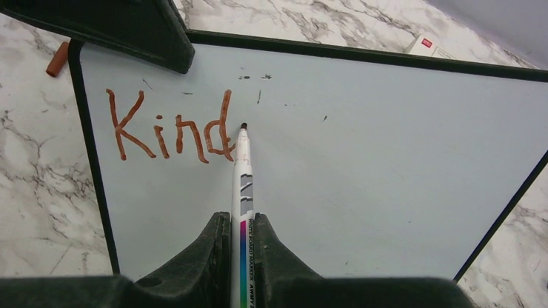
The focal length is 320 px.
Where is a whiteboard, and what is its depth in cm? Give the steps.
Position in the image: (398, 148)
Endpoints: (90, 161), (544, 161)
Span in the image = 544 - 90 = 454 px
Actual span ~ 29.7 cm
Distance = focal length * actual span / span in the image = 320 * 29.7 / 454 = 20.9 cm
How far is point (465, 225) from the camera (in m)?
0.24
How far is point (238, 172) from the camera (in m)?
0.16
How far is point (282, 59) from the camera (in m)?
0.17
